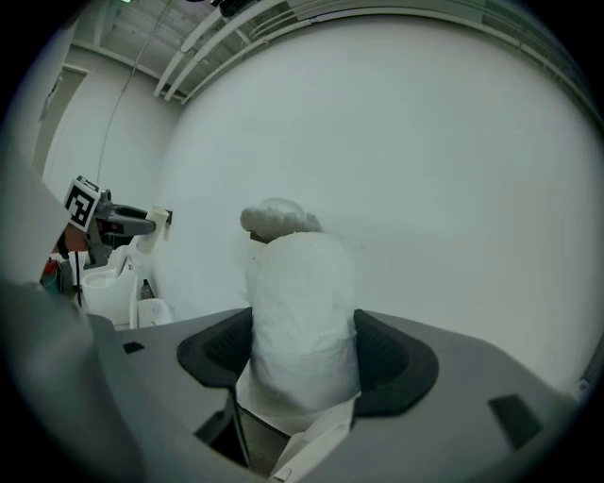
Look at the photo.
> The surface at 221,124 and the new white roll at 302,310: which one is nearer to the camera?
The new white roll at 302,310
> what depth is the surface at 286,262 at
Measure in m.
0.082 meters
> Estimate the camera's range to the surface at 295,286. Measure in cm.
7.7 centimeters
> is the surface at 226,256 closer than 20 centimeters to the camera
No
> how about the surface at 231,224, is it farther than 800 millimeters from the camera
No
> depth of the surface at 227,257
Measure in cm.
49.0 centimeters
